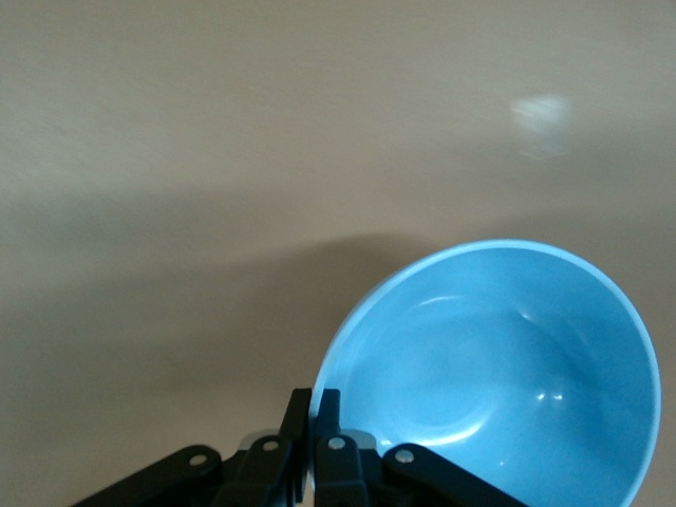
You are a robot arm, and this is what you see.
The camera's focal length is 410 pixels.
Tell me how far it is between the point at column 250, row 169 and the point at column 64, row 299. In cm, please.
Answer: I get 13.0 cm.
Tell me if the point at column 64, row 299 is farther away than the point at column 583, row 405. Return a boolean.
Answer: true
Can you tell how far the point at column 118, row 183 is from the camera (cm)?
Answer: It's 21.7 cm away.
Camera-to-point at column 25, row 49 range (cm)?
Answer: Estimated at 20.1 cm.
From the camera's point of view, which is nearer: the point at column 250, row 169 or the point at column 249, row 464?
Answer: The point at column 249, row 464 is closer to the camera.
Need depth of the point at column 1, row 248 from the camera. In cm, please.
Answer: It's about 22.2 cm away.
